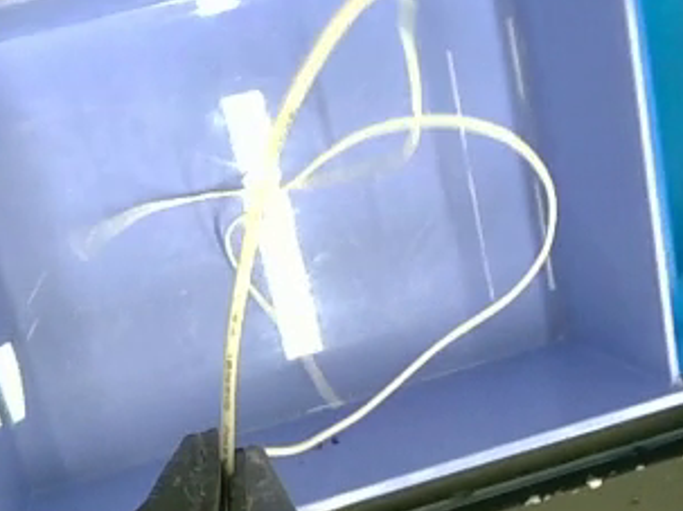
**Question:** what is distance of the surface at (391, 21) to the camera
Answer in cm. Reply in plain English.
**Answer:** I'd say 32.3 cm.

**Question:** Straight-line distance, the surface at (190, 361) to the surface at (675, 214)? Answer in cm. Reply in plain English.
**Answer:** 19.9 cm or so.

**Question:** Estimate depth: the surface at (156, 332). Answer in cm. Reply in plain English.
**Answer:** Somewhere near 31.5 cm.

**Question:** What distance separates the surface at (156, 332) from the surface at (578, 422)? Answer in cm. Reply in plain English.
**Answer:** They're about 14.7 cm apart.

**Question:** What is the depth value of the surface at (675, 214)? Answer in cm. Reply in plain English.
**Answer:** Its depth is about 36.5 cm.

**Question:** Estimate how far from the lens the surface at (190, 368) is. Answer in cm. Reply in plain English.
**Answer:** Roughly 32.0 cm.

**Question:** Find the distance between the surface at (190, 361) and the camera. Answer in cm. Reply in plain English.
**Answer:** 32.0 cm from the camera.

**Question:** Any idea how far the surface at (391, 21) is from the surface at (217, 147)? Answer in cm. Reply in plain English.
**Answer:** roughly 7.6 cm

